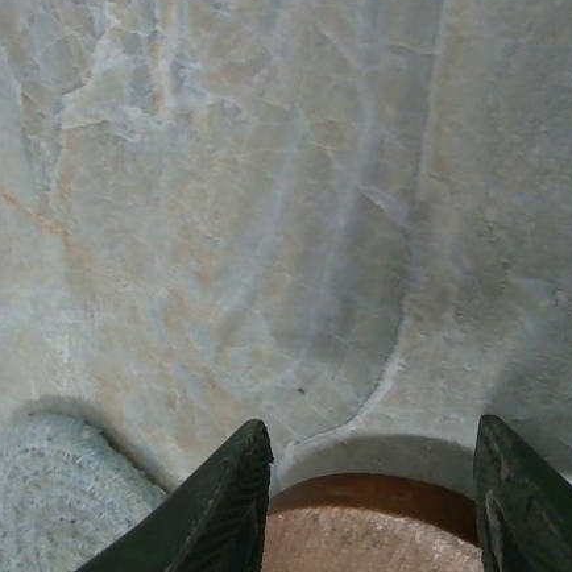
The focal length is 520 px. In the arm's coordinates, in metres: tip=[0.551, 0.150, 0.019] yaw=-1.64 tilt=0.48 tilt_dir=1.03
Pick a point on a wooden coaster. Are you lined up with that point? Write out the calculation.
Wooden coaster: at (355, 522)
Going straight down, the gripper lands at: (394, 417)
Error right in the picture: about -0.005 m
Error up in the picture: about -0.019 m
Picture right, in the arm's axes = (cos(yaw), sin(yaw)) = (cos(-1.64), sin(-1.64)) = (-0.069, -0.998)
Picture up, in the arm's axes = (-sin(yaw), cos(yaw)) = (0.998, -0.069)
Move = error right * picture right + error up * picture up = -0.005 * (-0.069, -0.998) + (-0.019) * (0.998, -0.069) = (-0.019, 0.006) m
Goal = tip + move = (0.551, 0.150) + (-0.019, 0.006) = (0.532, 0.156) m
Length of the move = sqrt((-0.019)^2 + 0.006^2) = 0.01992 m
Lined up (within 0.02 m)? 0.01992 < 0.02, so yes
